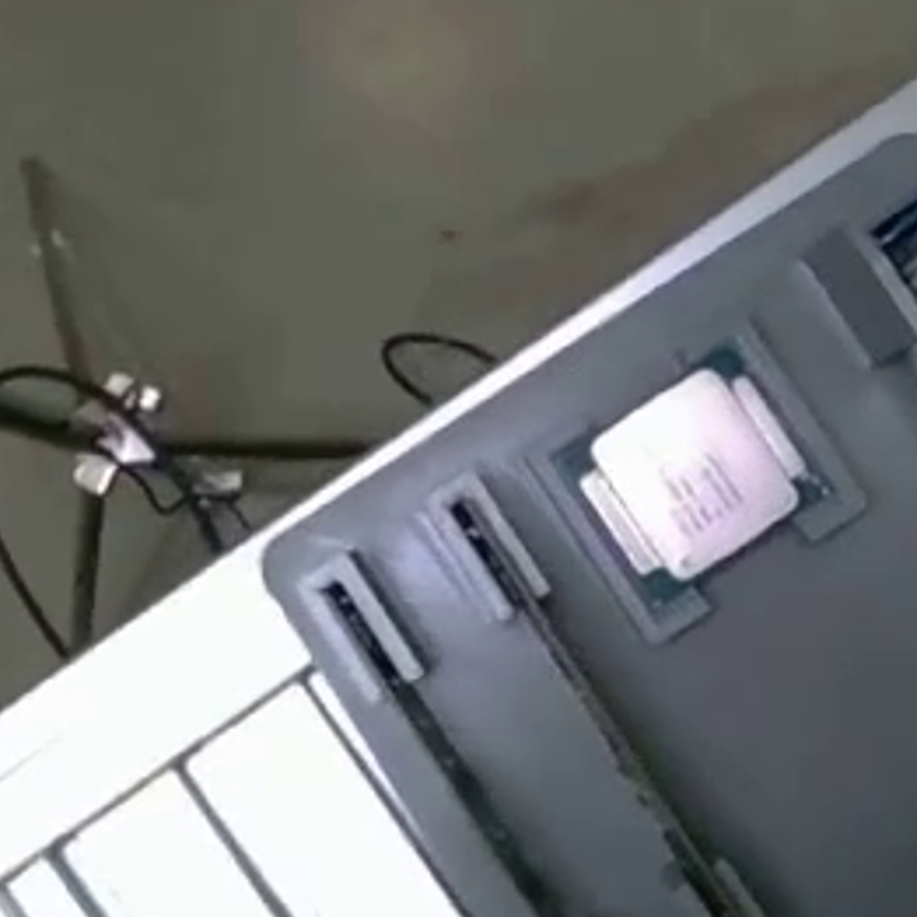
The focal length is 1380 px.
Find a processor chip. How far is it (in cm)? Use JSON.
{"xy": [701, 467], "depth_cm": 33.8}
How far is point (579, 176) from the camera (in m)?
1.252
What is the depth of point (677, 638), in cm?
34.9
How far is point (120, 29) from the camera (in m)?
1.259
